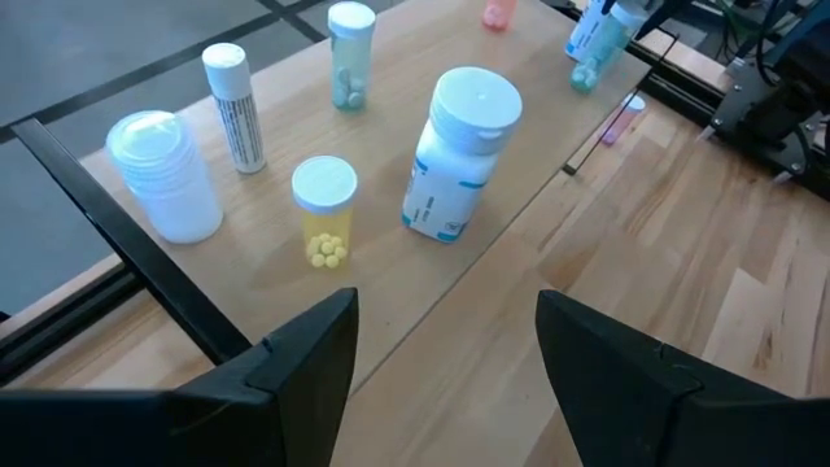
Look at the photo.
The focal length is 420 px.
Input: What left-right shift would put the TCP in line with the white cap at (324, 179)?
Output: 5 cm left
Input: Horizontal and vertical move so the jaws point at the big white bottle at (476, 99)?
Output: 1 cm right, 5 cm up
Input: how far forward must the claw go to be level with the white cap at (324, 179)
Output: approximately 7 cm
Input: If we only count the gripper's forward direction, how far is the big white bottle at (476, 99) from the fingertips?
Output: approximately 9 cm
Input: Work out whether, in its camera frame, the gripper shifts up or down to point straight at the white cap at (324, 179).
Output: up
